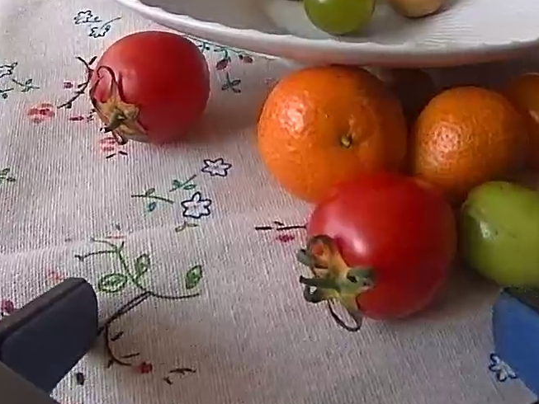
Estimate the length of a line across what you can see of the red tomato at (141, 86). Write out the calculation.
True size ≈ 3.8 cm
Edges: (90, 86), (210, 86)
Apparent size = 210 - 90 = 120 px
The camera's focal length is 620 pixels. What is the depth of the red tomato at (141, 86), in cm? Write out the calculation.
Distance = focal length * true size / apparent size = 620 * 3.8 / 120 = 19.6 cm
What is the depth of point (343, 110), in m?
0.161
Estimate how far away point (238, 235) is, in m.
0.170
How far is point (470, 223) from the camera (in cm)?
15.3
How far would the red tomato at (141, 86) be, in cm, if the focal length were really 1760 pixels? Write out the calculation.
Distance = focal length * true size / apparent size = 1760 * 3.8 / 120 = 55.7 cm
